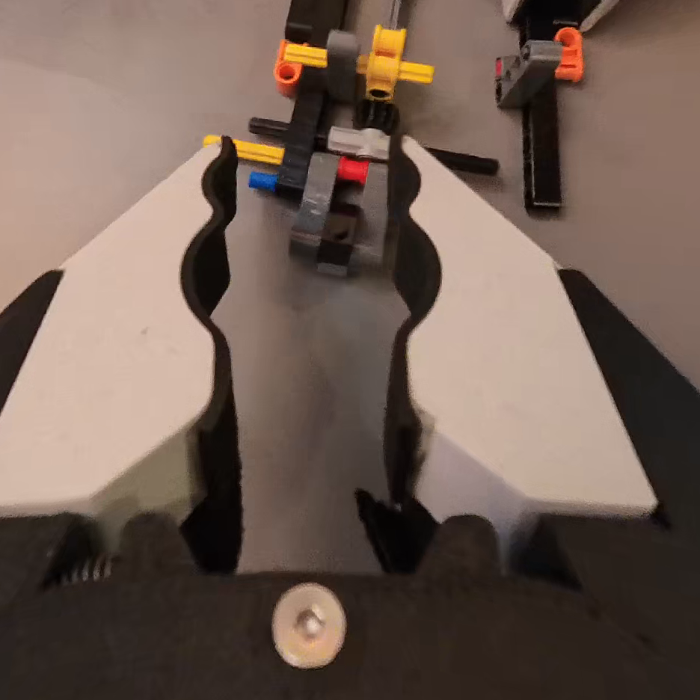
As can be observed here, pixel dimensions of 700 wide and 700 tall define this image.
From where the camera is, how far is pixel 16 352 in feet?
0.258

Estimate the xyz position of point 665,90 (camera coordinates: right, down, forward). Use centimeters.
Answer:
(9.5, -7.9, 17.5)

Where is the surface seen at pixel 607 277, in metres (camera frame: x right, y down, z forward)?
(0.072, -0.023, 0.175)

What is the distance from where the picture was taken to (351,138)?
15.9cm

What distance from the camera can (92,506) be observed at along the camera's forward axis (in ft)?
0.216

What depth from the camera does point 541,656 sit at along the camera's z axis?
0.182ft

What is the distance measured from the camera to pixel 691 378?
17.7 cm

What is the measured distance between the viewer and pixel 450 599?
58 mm

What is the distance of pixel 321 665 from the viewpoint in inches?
2.16

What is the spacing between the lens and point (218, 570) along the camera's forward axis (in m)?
0.169

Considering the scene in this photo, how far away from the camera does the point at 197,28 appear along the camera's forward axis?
16.4 centimetres

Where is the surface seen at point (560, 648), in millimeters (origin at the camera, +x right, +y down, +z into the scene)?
(16, 22, 56)
